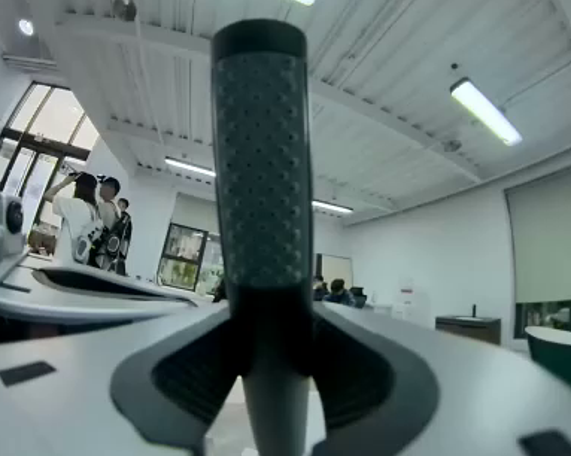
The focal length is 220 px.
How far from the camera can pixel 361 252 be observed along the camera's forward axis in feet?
16.548

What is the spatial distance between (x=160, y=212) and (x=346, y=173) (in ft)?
12.762

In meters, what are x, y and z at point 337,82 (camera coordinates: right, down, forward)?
(0.487, -1.303, 1.746)

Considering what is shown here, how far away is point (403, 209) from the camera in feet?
13.135

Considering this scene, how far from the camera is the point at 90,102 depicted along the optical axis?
6.721ft

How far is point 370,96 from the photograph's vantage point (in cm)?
184.1

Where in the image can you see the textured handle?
(261,166)

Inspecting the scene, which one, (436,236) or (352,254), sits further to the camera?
(352,254)

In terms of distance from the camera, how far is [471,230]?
2854 mm

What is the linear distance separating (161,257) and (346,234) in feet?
14.300

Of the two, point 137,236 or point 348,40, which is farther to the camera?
point 137,236

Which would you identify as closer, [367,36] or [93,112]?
[367,36]

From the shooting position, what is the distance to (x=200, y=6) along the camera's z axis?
1117 millimetres

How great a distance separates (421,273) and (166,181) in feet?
17.669

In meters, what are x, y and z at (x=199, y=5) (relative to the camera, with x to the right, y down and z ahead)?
(-0.647, -1.620, 1.105)

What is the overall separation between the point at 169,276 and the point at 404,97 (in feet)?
16.939

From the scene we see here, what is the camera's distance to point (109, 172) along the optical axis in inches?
161.11

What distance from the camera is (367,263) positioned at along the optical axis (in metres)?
4.825
